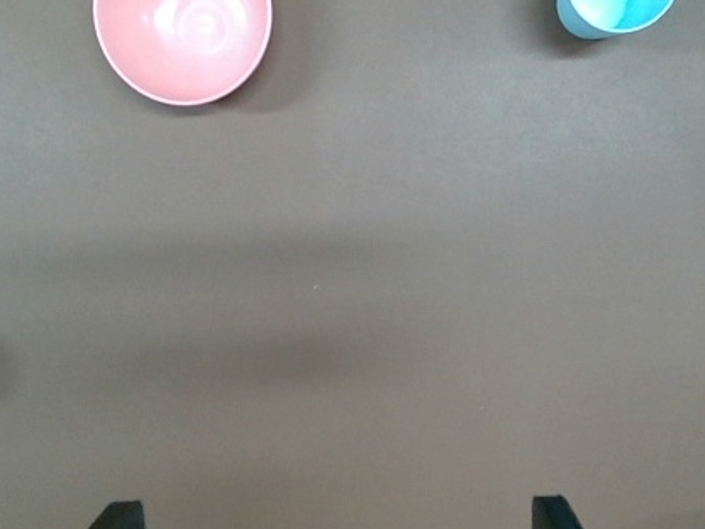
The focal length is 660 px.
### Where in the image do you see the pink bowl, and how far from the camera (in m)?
(183,11), 0.53 m

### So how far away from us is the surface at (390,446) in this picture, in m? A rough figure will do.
It's 0.58 m away.

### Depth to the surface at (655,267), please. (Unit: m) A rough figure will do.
0.53 m or so.

